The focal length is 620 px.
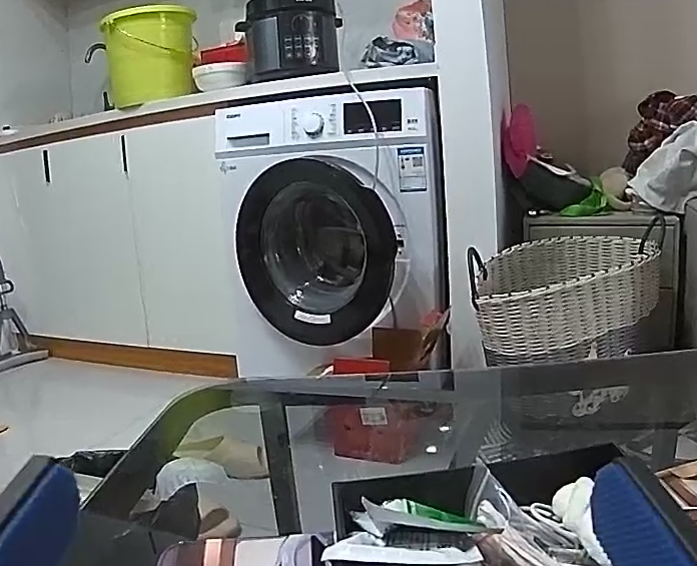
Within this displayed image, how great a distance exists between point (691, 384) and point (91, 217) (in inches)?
73.50

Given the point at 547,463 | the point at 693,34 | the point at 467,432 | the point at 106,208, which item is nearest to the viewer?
the point at 547,463

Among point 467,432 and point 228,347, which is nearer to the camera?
point 467,432

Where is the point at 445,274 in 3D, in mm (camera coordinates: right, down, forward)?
(239, -20, 1516)

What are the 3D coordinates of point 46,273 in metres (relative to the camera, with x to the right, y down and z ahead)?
(-1.117, -0.033, 2.090)

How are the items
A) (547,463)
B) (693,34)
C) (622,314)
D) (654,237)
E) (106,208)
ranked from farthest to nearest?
1. (106,208)
2. (693,34)
3. (654,237)
4. (622,314)
5. (547,463)

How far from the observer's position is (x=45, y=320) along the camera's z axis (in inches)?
84.45

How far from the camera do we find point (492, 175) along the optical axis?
1428 mm

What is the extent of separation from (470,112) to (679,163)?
579 mm

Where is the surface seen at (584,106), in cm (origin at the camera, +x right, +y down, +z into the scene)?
(73.6, -54.8, 176.8)

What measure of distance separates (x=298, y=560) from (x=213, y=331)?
5.061 feet

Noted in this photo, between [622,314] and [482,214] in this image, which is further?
[482,214]

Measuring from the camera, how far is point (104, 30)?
173.9 centimetres

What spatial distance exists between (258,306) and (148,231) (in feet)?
1.690

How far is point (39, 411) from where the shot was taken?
169.3 centimetres

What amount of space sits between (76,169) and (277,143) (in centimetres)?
83.7

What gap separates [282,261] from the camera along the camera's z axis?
5.332ft

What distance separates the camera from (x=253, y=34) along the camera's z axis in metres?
1.605

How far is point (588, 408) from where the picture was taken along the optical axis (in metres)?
0.614

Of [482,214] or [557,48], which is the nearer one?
[482,214]

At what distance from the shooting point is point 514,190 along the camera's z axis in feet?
5.258

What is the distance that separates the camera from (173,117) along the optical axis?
173.3cm

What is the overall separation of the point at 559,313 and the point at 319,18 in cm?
102.5
